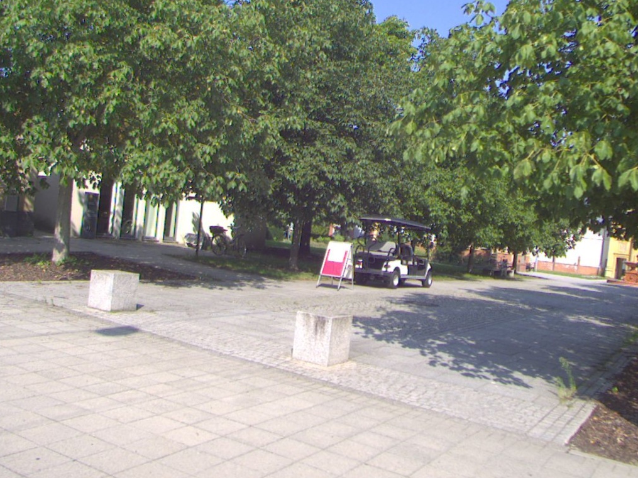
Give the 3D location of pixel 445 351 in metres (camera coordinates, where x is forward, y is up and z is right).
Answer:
(8.18, -1.44, 1.70)

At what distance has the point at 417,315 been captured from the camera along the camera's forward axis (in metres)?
11.7

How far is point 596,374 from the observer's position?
304 inches

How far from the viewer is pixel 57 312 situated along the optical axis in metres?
8.18

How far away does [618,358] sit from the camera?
9.13 meters

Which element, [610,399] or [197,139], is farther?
[197,139]

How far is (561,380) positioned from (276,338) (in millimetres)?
3475

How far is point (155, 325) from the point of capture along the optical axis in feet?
26.4

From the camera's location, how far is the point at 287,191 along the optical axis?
55.2ft

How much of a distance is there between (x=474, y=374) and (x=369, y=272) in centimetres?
998

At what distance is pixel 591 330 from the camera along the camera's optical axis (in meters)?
12.6

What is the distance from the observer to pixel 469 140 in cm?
612

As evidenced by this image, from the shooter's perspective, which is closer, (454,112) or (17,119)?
(454,112)

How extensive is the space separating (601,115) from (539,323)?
27.4ft

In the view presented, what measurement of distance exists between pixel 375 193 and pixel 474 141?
11.4 meters

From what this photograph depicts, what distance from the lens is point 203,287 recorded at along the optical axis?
1269 cm

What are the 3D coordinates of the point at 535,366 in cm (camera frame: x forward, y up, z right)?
(781, -157, 276)

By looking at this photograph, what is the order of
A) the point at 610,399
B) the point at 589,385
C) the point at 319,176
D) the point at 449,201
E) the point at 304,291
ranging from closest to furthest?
the point at 610,399 < the point at 589,385 < the point at 304,291 < the point at 319,176 < the point at 449,201

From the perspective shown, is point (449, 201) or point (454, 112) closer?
point (454, 112)

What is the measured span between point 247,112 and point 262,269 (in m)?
7.62

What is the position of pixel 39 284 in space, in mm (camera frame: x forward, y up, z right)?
(10348, -726, -4593)

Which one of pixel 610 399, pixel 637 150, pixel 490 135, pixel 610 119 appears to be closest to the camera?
pixel 637 150

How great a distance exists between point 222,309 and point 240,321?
3.61 ft
